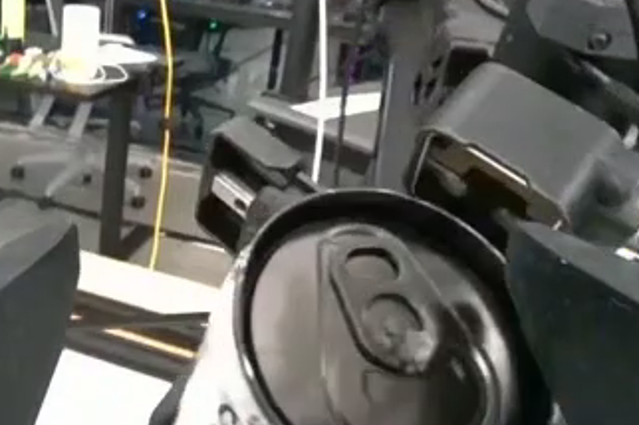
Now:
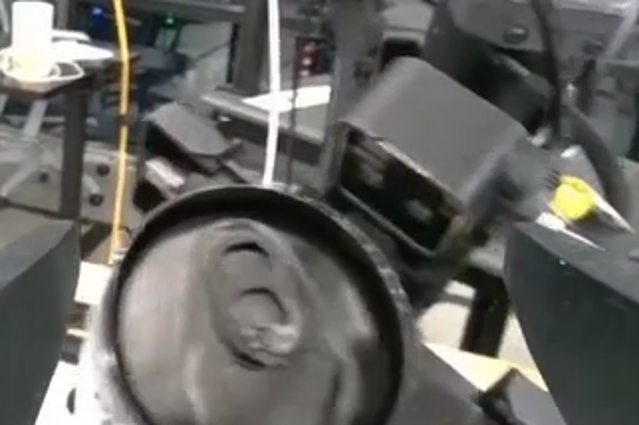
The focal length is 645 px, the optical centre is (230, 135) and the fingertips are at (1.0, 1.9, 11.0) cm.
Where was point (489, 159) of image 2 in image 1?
[585, 166]
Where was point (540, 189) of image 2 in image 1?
out of view
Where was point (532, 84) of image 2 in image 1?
[614, 91]
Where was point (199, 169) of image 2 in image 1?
[270, 182]
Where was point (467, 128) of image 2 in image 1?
[561, 134]
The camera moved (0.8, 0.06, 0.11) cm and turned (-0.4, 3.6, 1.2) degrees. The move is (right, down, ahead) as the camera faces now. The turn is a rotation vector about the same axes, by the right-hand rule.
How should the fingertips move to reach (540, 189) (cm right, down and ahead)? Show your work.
In image 1: out of view, so can't triangulate
Depth by eye ≈ 17.6 cm
Right of the camera = (x - centre x) * depth / focal length = (540 - 230) * 17.6 / 645 = 8.5 cm
Down from the camera = (y - centre y) * depth / focal length = (189 - 135) * 17.6 / 645 = 1.5 cm
Offset = (right, down, depth) - fingertips = (8.5, 1.5, 17.6) - (1.0, 1.9, 11.0) = (7.5, -0.4, 6.6) cm
Would the fingertips close on that exact spot? no
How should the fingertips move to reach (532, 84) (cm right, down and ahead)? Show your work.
In image 1: (614, 91)
Lens distortion: small, but there's too little parallax to triangulate reliably
Depth by eye ≈ 22.2 cm
Right of the camera = (x - centre x) * depth / focal length = (532 - 230) * 22.2 / 645 = 10.4 cm
Down from the camera = (y - centre y) * depth / focal length = (84 - 135) * 22.2 / 645 = -1.8 cm
Offset = (right, down, depth) - fingertips = (10.4, -1.8, 22.2) - (1.0, 1.9, 11.0) = (9.4, -3.7, 11.2) cm
Would the fingertips close on that exact spot? no
